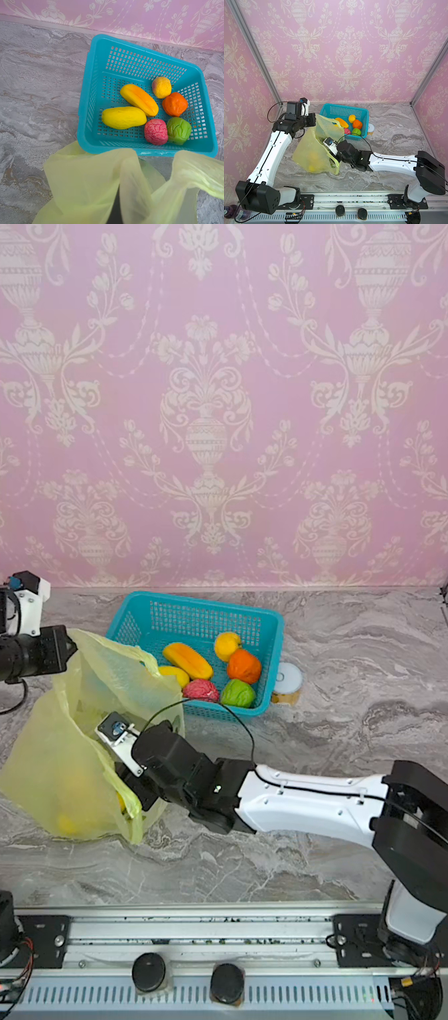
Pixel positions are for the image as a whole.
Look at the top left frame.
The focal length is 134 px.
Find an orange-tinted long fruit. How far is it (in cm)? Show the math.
Position in the image: (139, 99)
Opposite edges: (123, 86), (157, 112)
Size in the image = √((157 - 123)² + (112 - 86)²) = 43 px
Real size ≈ 12.4 cm
Distance = focal length × real size / size in the image = 134 × 12.4 / 43 = 38.6 cm
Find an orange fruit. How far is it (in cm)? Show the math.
Position in the image: (174, 104)
Opposite edges: (166, 112), (183, 96)
Size in the image = √((183 - 166)² + (112 - 96)²) = 23 px
Real size ≈ 6.8 cm
Distance = focal length × real size / size in the image = 134 × 6.8 / 23 = 39.6 cm
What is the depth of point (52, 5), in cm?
38.3
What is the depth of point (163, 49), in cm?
55.8
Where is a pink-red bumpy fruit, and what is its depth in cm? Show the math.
Position in the image: (156, 132)
Opposite edges: (144, 133), (167, 131)
Size in the image = √((167 - 144)² + (133 - 131)²) = 23 px
Real size ≈ 6.1 cm
Distance = focal length × real size / size in the image = 134 × 6.1 / 23 = 35.5 cm
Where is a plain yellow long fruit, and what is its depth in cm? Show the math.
Position in the image: (124, 118)
Opposite edges: (101, 119), (146, 116)
Size in the image = √((146 - 101)² + (119 - 116)²) = 45 px
Real size ≈ 12.0 cm
Distance = focal length × real size / size in the image = 134 × 12.0 / 45 = 35.7 cm
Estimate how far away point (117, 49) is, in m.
0.360
